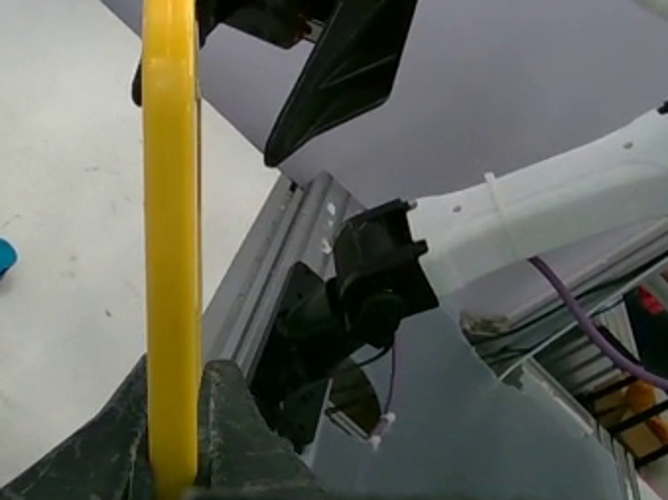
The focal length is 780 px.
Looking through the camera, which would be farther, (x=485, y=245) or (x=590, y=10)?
(x=590, y=10)

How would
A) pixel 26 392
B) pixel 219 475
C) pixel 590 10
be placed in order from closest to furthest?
1. pixel 219 475
2. pixel 26 392
3. pixel 590 10

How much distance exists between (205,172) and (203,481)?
0.674 meters

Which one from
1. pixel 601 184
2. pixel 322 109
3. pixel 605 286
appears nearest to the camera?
pixel 322 109

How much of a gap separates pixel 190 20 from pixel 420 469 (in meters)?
0.671

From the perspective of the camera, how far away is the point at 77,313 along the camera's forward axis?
51.0 cm

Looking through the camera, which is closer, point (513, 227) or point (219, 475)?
point (219, 475)

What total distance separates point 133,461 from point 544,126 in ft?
2.641

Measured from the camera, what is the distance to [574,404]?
1.071 metres

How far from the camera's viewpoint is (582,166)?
1.869 feet

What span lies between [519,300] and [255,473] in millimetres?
896

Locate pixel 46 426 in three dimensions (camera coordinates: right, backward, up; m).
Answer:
(-0.171, -0.439, -0.105)

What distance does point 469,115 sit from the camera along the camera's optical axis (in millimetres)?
846

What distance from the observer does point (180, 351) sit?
0.086 metres

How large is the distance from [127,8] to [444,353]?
51.2 centimetres

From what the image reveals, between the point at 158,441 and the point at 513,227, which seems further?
the point at 513,227

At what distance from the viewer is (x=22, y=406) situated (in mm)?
435

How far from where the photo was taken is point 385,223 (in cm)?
60.8

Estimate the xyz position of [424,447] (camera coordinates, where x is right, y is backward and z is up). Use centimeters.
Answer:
(8.3, -73.7, -18.6)

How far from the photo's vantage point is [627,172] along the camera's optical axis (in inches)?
21.73

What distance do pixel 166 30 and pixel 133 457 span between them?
0.162ft

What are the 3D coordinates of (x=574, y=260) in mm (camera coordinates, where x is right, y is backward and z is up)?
(266, -915, -14)

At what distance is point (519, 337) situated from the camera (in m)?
0.943
